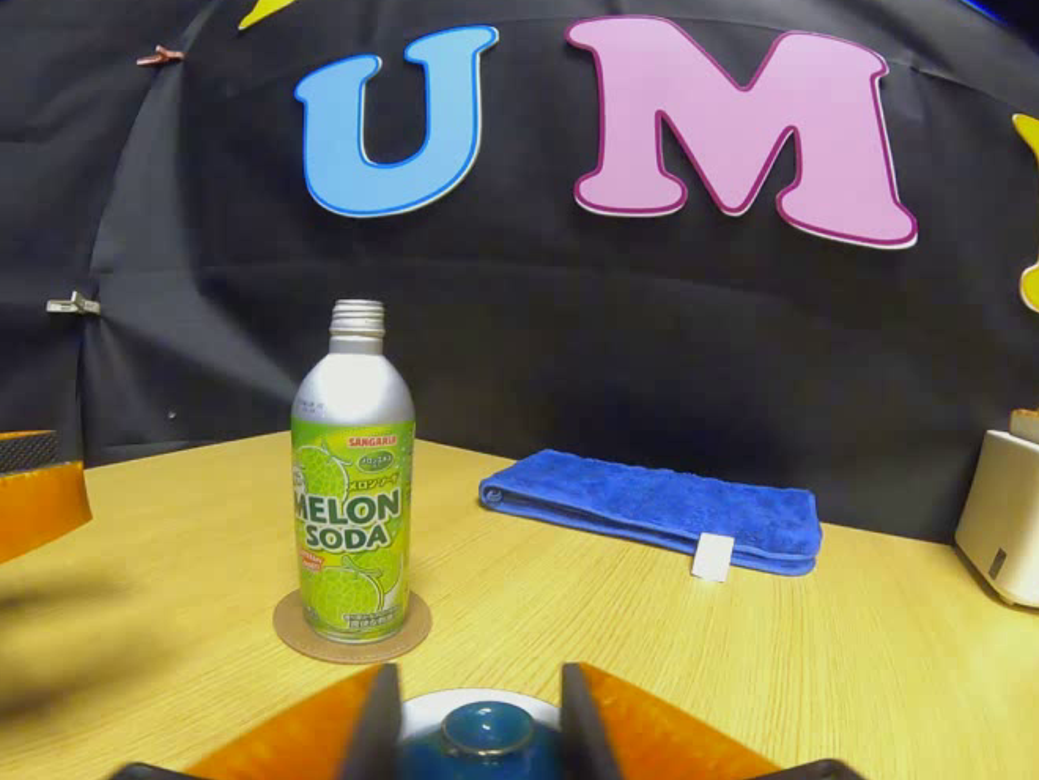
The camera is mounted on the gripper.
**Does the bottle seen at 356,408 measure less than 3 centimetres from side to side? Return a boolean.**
False

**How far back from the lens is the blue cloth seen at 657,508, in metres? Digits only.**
0.482

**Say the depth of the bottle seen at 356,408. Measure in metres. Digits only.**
0.225

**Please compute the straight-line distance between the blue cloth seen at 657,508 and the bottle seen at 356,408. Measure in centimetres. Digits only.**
35.6

